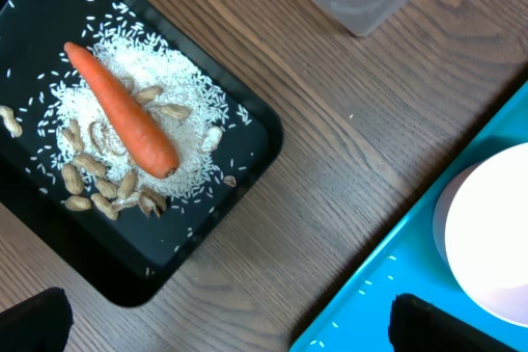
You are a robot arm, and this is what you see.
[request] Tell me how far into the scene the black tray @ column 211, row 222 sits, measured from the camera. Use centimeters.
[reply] approximately 27.5 cm
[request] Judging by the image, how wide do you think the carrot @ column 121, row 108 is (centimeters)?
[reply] approximately 2.5 cm
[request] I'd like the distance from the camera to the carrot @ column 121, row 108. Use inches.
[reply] approximately 9.6 in
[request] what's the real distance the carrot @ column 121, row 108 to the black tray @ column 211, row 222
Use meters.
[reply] approximately 0.111 m
